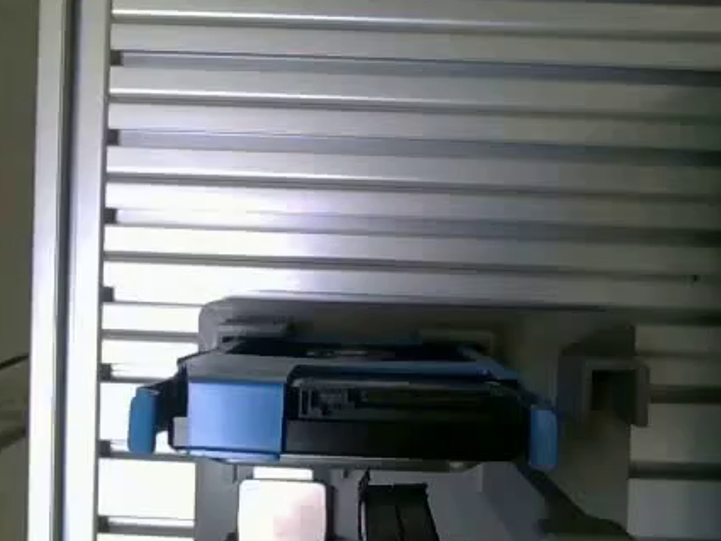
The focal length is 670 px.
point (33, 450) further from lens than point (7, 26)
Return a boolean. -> False
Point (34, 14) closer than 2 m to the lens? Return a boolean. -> True
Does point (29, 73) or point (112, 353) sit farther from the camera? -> Point (29, 73).
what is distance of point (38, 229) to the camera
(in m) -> 0.335 m.
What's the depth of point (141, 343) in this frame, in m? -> 0.334 m.
